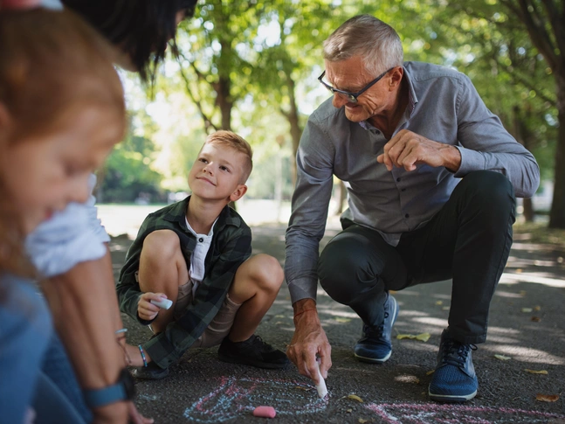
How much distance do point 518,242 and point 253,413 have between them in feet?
33.5

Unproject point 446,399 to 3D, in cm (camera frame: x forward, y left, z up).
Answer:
(230, -67, -76)

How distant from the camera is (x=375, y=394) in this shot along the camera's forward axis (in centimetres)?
237

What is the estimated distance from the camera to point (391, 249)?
9.94 feet

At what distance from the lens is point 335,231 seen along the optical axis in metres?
12.6

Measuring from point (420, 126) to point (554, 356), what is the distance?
4.80ft

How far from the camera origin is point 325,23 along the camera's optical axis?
47.3ft

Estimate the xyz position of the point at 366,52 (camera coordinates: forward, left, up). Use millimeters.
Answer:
(2708, -402, 767)

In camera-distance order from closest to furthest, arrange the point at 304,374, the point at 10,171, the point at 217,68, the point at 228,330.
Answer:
1. the point at 10,171
2. the point at 304,374
3. the point at 228,330
4. the point at 217,68

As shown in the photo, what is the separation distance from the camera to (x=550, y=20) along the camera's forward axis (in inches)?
438

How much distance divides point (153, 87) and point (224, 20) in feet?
28.8

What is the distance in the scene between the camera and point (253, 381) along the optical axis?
2474 millimetres

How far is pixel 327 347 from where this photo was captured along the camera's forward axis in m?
2.30

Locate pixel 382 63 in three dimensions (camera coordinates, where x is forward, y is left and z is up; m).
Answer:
(2.74, -0.48, 0.72)

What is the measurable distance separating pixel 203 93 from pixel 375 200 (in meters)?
13.1

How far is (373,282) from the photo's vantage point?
283cm

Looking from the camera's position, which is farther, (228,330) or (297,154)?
(297,154)

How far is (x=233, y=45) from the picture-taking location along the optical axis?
1112 centimetres

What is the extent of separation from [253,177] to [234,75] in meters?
53.0

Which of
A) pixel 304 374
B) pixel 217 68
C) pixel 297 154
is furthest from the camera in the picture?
pixel 217 68

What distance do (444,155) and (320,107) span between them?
862 millimetres

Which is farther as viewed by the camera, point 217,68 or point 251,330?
point 217,68

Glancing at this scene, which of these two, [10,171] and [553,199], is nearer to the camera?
[10,171]
